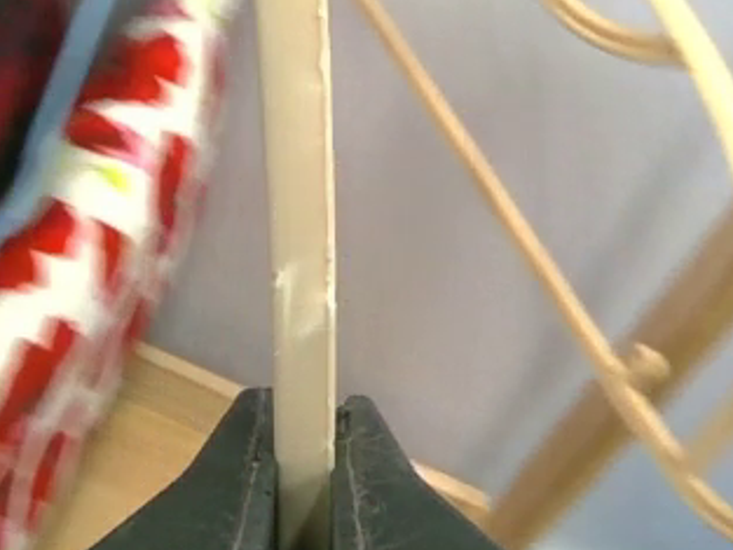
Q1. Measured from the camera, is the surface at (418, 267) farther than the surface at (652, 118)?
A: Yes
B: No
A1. A

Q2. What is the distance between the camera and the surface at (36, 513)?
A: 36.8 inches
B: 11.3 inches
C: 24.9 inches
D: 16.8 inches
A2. D

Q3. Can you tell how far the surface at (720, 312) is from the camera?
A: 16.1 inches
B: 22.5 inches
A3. A

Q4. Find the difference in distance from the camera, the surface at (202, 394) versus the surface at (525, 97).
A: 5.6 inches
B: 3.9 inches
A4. A

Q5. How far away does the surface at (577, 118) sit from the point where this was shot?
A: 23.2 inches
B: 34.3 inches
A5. A

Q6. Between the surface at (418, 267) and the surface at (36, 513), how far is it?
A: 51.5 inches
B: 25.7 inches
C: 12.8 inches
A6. C

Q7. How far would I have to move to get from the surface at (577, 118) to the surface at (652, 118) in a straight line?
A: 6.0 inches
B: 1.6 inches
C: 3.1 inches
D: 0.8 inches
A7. B

